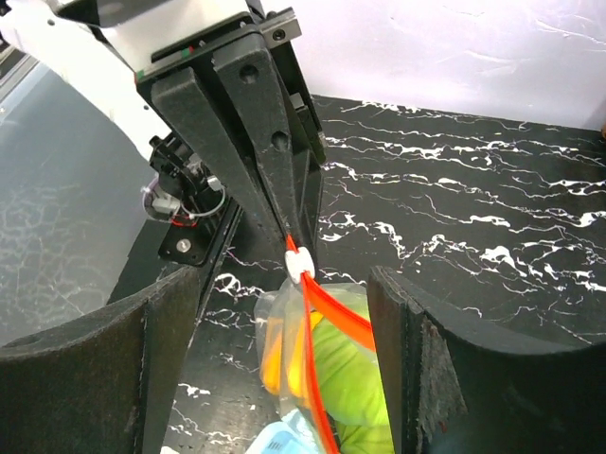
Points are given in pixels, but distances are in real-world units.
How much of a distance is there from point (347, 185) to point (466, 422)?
498 millimetres

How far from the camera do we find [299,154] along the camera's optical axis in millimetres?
217

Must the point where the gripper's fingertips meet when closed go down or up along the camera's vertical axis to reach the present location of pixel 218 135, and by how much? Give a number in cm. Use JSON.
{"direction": "up", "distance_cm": 6.0}

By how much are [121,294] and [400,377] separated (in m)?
0.468

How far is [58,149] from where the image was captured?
2.097 ft

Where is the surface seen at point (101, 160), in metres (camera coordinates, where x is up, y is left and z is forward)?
(0.118, 0.338, 0.619)

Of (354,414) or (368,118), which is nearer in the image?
(354,414)

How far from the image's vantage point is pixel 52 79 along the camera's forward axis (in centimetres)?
74.4

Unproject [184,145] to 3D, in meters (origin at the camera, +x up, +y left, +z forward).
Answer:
(0.099, 0.138, 0.429)

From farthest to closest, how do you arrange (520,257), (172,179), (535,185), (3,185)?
1. (3,185)
2. (535,185)
3. (520,257)
4. (172,179)

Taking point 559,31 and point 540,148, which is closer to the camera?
point 559,31

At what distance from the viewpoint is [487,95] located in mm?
601

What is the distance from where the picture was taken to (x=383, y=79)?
2.073ft

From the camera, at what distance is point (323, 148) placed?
230 millimetres

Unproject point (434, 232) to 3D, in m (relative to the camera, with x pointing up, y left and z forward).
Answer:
(-0.002, -0.178, 0.506)

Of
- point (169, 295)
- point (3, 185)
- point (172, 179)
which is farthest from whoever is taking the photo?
point (3, 185)

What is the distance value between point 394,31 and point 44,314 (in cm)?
63.9

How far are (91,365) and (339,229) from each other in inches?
18.08

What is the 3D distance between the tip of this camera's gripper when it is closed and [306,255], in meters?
0.030

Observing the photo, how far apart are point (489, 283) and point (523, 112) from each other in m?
0.316

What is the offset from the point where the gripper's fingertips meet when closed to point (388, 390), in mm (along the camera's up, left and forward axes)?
(-35, -36, -28)

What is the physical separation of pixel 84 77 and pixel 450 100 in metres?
0.531

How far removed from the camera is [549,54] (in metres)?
0.530

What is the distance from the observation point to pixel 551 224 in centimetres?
50.0

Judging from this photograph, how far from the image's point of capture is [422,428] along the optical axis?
0.091m

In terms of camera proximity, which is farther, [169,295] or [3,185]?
[3,185]

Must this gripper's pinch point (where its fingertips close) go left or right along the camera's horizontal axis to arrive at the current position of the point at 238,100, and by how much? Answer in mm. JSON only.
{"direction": "left", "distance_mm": 20}
